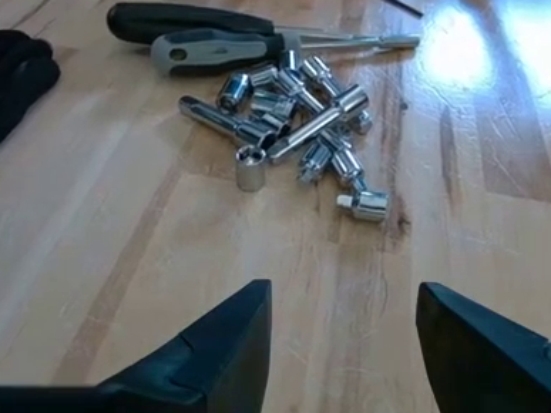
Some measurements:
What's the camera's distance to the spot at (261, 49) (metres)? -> 0.324 m or so.
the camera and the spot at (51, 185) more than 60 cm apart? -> no
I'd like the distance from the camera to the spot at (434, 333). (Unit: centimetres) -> Roughly 9.1 cm.
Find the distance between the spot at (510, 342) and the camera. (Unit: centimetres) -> It's 7.1 cm away.
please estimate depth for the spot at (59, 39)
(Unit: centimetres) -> Roughly 35.5 cm from the viewpoint.
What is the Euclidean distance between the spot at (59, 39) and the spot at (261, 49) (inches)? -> I'd say 6.2 in.
